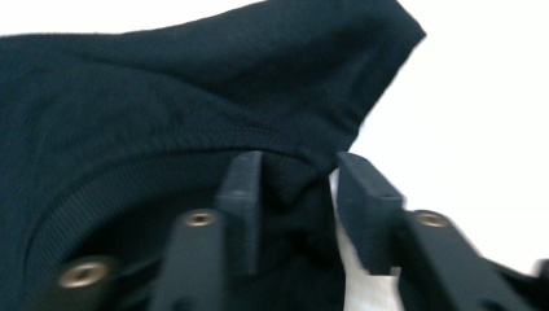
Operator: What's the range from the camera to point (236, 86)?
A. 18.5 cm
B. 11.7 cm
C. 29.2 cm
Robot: B. 11.7 cm
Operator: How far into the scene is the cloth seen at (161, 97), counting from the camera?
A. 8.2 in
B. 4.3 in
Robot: B. 4.3 in
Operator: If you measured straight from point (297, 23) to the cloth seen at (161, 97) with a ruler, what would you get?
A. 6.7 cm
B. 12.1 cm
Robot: A. 6.7 cm
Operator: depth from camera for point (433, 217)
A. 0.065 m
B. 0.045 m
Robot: A. 0.065 m
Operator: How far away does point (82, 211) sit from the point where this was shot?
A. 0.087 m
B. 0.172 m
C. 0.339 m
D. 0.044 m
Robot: A. 0.087 m
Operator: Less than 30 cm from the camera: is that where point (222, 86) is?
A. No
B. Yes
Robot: B. Yes
